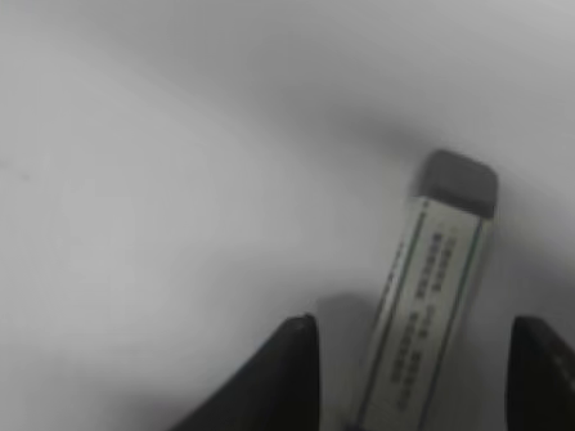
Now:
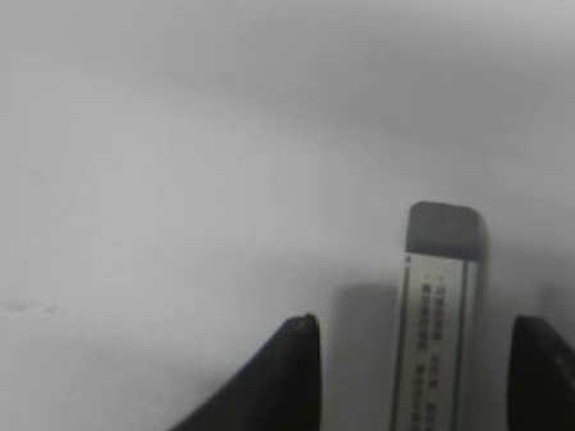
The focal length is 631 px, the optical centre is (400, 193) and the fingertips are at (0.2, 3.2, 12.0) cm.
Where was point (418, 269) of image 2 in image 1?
[433, 217]
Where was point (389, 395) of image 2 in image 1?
[376, 337]
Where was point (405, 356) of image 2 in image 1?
[401, 303]
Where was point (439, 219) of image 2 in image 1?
[459, 170]
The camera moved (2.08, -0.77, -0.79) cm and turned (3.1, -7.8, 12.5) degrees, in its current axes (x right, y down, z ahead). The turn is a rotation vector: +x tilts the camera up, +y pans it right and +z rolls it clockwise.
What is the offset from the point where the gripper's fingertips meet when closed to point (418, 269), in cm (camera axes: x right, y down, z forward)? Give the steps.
In image 1: (433, 217)
Lens distortion: small
With the camera's turn undone = (433, 217) rotated by (-3.1, 7.8, -12.5) degrees = (528, 234)
Shift in x = 528 - 418 = 110 px
Pixels from centre = 528 - 400 = 128 px
Depth = (focal length · move right - pixels from centre · move ahead) / shift = (631 · 2.08 - 128 · (-0.79)) / 110 = (1312.48 - (-101.12)) / 110 = 1413.6 / 110 = 12.9 cm
Right of the camera = (x - centre x) · depth / focal length = (418 - 400) · 12.9 / 631 = 0.4 cm
Down from the camera = (y - centre y) · depth / focal length = (269 - 193) · 12.9 / 631 = 1.6 cm
Offset = (right, down, depth) - fingertips = (0.4, 1.6, 12.9) - (0.2, 3.2, 12.0) = (0.2, -1.6, 0.9) cm
Between the fingers? maybe
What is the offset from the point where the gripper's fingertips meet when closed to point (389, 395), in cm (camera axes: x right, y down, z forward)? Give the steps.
In image 1: (376, 337)
Lens distortion: small
With the camera's turn undone = (376, 337) rotated by (-3.1, 7.8, -12.5) degrees = (498, 367)
Shift in x = 498 - 389 = 109 px
Pixels from centre = 498 - 400 = 98 px
Depth = (focal length · move right - pixels from centre · move ahead) / shift = (631 · 2.08 - 98 · (-0.79)) / 109 = (1312.48 - (-77.42)) / 109 = 1389.9 / 109 = 12.8 cm
Right of the camera = (x - centre x) · depth / focal length = (389 - 400) · 12.8 / 631 = -0.2 cm
Down from the camera = (y - centre y) · depth / focal length = (395 - 193) · 12.8 / 631 = 4.1 cm
Offset = (right, down, depth) - fingertips = (-0.2, 4.1, 12.8) - (0.2, 3.2, 12.0) = (-0.4, 0.9, 0.8) cm
Between the fingers? maybe
